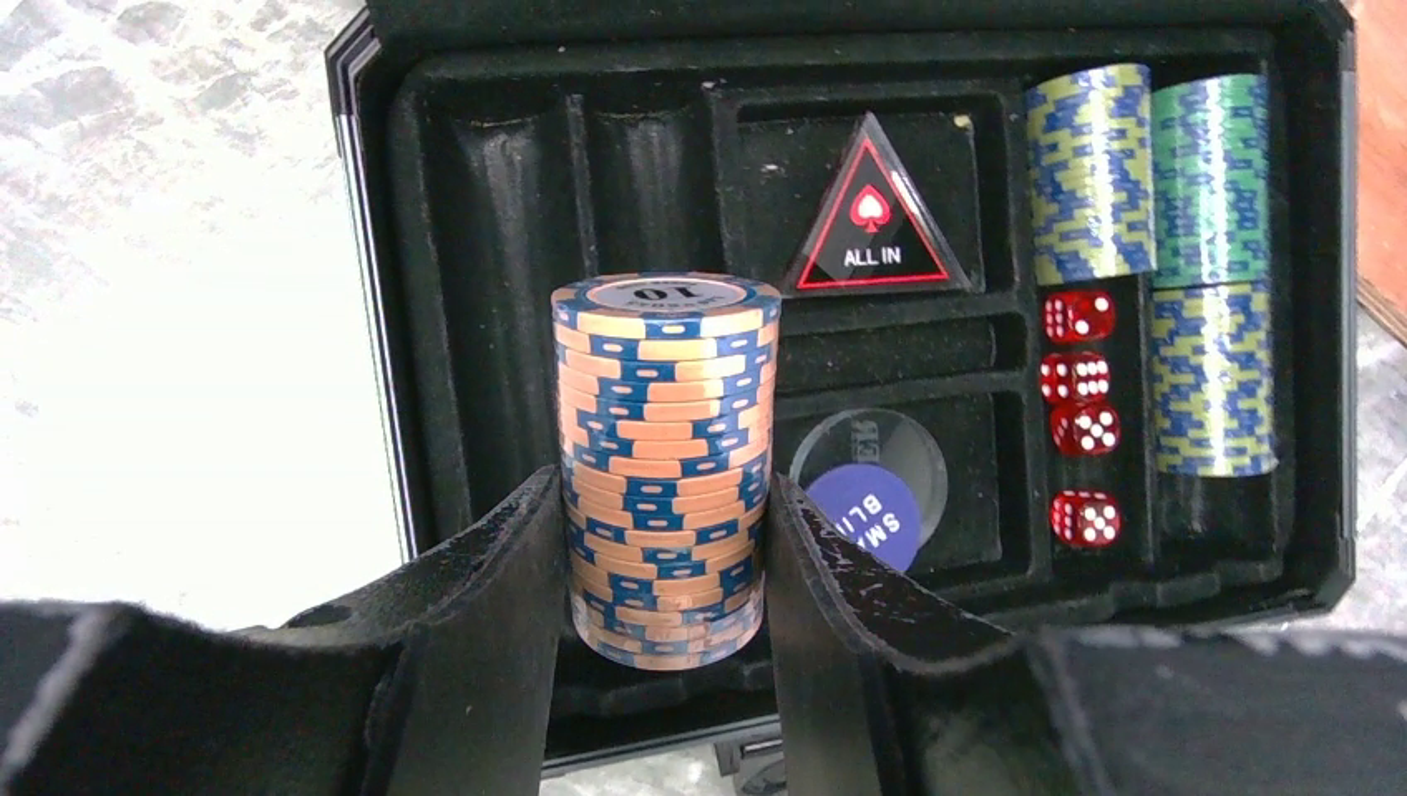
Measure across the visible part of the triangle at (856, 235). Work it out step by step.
True span ≈ 5.5 cm
Edge pixels: (789, 274), (921, 199)
Span in pixels = sqrt((921 - 789)^2 + (274 - 199)^2) = 152 px
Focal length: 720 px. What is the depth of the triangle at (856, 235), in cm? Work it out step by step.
Distance from the camera = focal length * true span / span in pixels = 720 * 5.5 / 152 = 26.1 cm
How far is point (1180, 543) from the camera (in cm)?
27.6
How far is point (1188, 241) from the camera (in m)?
0.24
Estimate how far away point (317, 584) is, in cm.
23.9
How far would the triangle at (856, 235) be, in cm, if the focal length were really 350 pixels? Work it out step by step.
Distance from the camera = focal length * true span / span in pixels = 350 * 5.5 / 152 = 12.7 cm
